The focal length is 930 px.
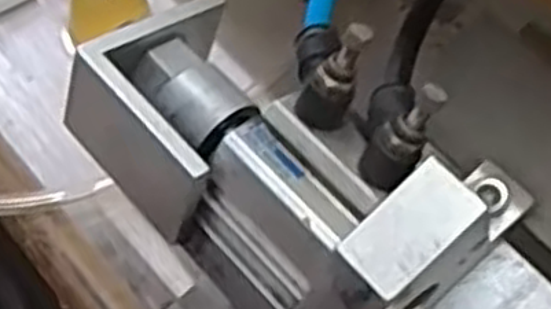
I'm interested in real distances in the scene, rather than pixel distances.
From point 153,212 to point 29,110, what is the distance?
119 millimetres

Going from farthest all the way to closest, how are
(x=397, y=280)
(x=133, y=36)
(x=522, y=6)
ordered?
(x=522, y=6) → (x=133, y=36) → (x=397, y=280)

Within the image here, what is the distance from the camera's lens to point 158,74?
0.30 meters

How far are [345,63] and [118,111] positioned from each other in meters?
0.07

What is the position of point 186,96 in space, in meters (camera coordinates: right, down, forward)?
(-0.029, -0.019, 0.298)

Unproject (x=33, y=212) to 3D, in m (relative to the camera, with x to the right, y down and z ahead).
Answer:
(-0.093, 0.022, 0.350)

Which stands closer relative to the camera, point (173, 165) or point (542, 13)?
point (173, 165)

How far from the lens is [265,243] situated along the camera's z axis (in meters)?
0.28

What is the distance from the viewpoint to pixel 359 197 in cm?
26.5

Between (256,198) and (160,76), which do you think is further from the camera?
(160,76)

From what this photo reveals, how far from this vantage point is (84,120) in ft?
0.98

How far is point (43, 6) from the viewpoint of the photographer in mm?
414

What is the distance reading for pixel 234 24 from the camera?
1.367 ft

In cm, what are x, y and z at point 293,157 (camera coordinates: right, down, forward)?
(0.5, 0.1, 27.3)

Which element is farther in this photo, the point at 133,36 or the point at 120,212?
the point at 120,212

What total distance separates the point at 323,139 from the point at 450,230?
0.152 ft

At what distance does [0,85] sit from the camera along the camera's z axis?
39.1 centimetres

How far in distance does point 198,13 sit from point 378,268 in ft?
0.39

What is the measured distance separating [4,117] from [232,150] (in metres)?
0.15

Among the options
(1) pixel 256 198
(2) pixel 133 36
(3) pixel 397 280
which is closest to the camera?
(3) pixel 397 280

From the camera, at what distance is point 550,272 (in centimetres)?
30.4

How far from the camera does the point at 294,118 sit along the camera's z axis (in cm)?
27.2

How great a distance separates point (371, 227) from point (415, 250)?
0.043ft
